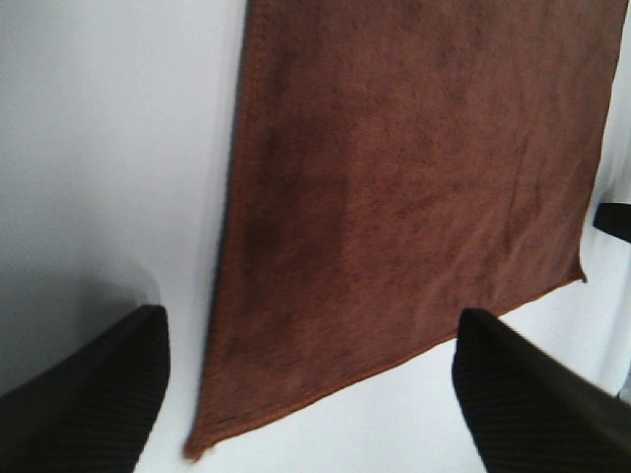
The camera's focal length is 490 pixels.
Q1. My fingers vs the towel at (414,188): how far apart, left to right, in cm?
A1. right: 4.2 centimetres

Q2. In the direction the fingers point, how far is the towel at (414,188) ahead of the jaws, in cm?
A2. 8.5 centimetres

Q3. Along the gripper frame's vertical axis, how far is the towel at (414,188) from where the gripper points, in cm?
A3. up: 1.3 centimetres

